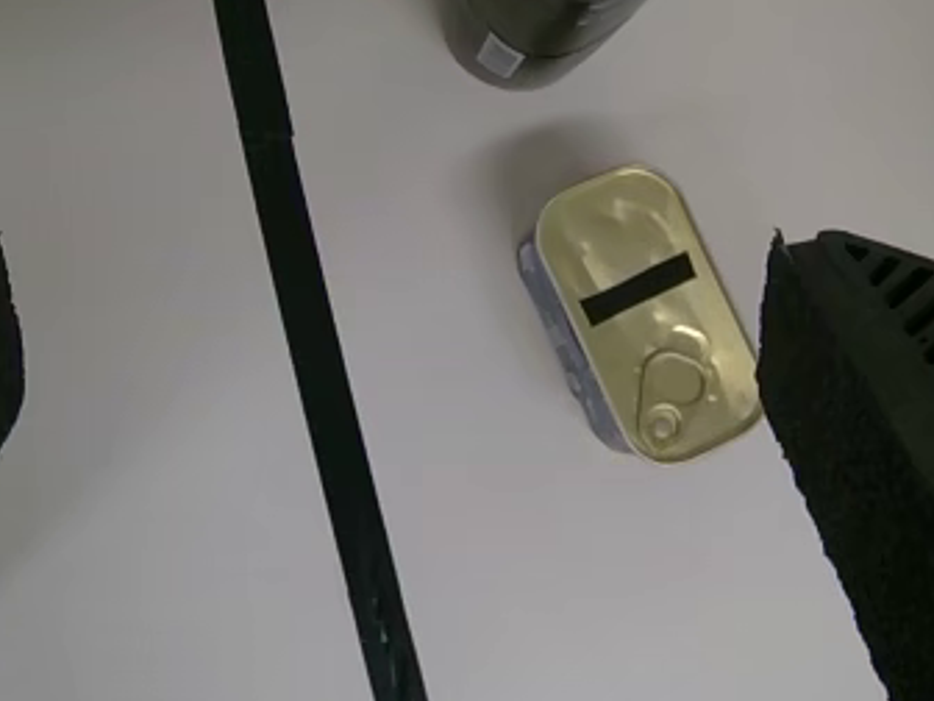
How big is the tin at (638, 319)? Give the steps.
True size ≈ 10.0 cm
Edges: (575, 187), (703, 453)
Apparent size = √((703 - 575)² + (453 - 187)²) = 295 px
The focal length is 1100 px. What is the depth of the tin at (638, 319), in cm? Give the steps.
Depth = focal length · true size / apparent size = 1100 · 10.0 / 295 = 37.3 cm
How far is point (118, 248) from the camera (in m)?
0.397
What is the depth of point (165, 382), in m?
0.390
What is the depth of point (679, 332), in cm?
37.8
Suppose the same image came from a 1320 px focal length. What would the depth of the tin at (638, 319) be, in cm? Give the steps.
Depth = focal length · true size / apparent size = 1320 · 10.0 / 295 = 44.7 cm
